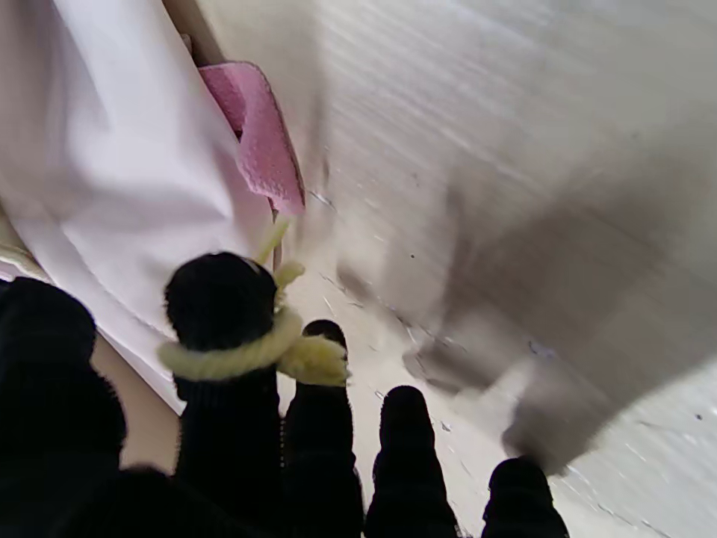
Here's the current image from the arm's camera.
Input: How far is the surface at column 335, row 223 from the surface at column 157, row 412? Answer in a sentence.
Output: They're about 42.6 cm apart.
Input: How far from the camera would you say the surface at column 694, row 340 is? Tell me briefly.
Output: Maybe 8.4 cm.
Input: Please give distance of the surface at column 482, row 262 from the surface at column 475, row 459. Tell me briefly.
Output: About 11.4 cm.
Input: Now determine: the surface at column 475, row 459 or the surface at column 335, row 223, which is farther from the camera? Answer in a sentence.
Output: I think the surface at column 475, row 459.
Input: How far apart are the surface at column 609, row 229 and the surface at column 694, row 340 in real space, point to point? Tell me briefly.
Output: Just about 2.8 cm.
